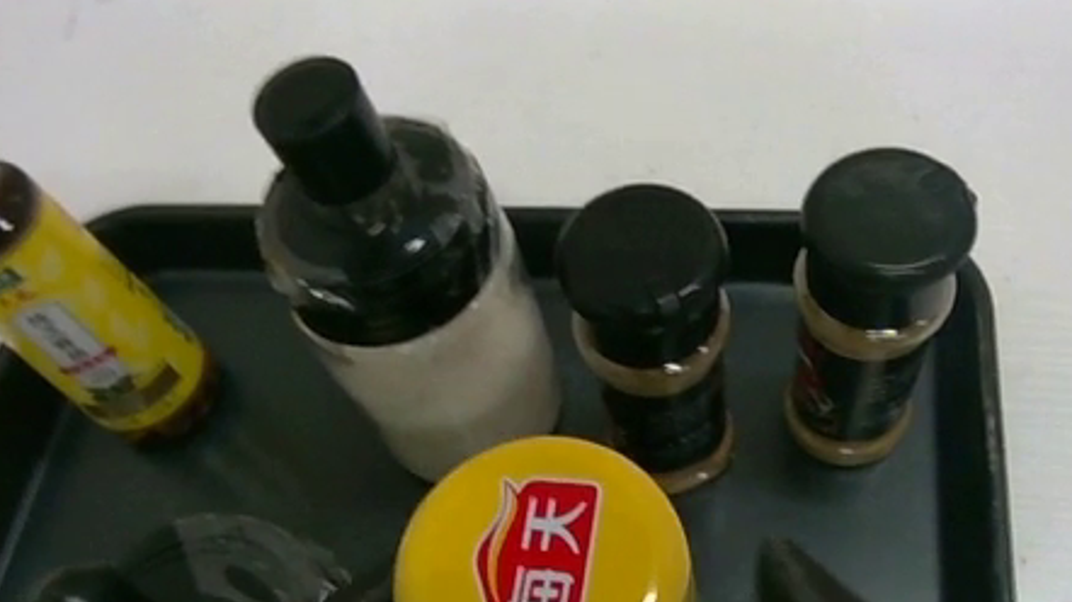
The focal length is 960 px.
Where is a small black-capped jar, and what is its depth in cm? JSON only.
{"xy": [891, 222], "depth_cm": 22.1}
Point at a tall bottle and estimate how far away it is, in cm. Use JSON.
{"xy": [384, 229], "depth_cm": 22.5}
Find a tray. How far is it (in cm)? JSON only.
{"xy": [37, 493], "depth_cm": 33.6}
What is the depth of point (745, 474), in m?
0.311
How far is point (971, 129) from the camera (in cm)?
36.6
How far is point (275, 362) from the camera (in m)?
0.350
